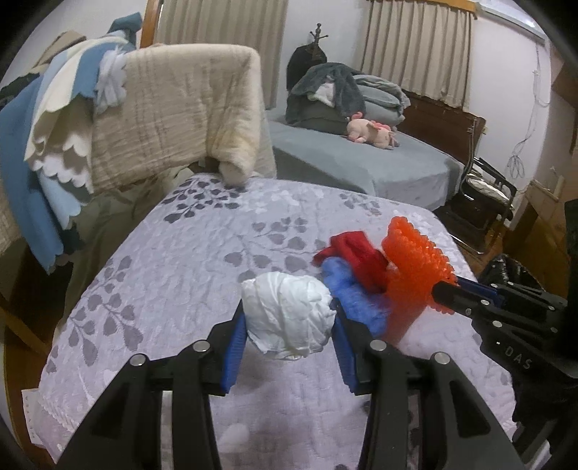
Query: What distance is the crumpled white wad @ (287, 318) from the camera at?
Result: Approx. 9.0 centimetres
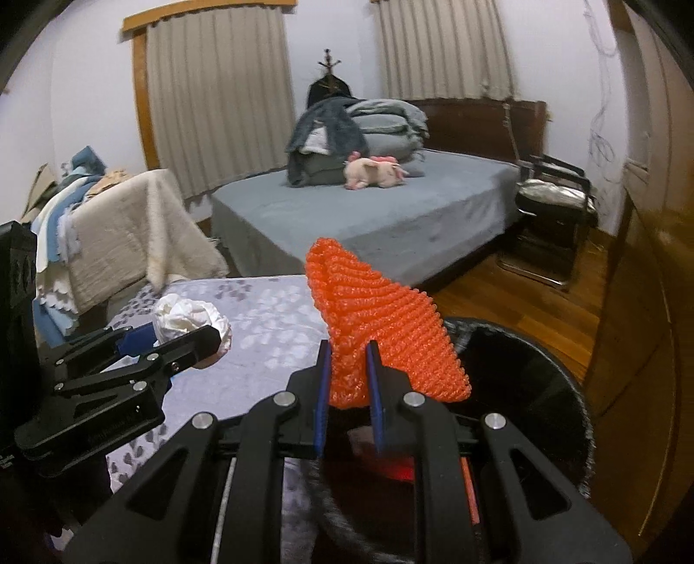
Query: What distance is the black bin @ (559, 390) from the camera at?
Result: Approx. 23.6 centimetres
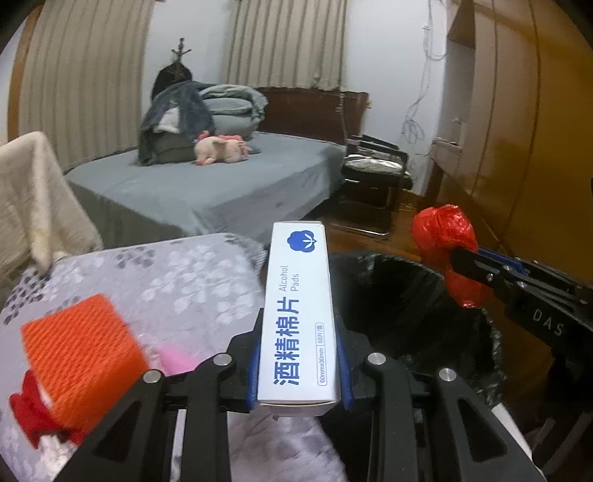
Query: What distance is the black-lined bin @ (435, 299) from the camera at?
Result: Approx. 39.0 centimetres
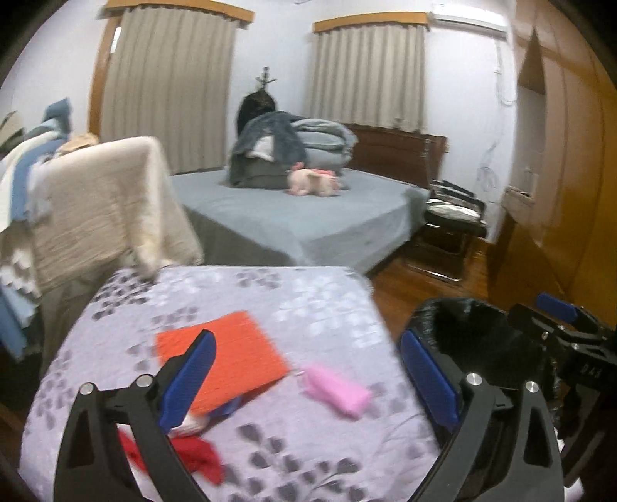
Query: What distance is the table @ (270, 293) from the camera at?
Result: Approx. 43.4 centimetres
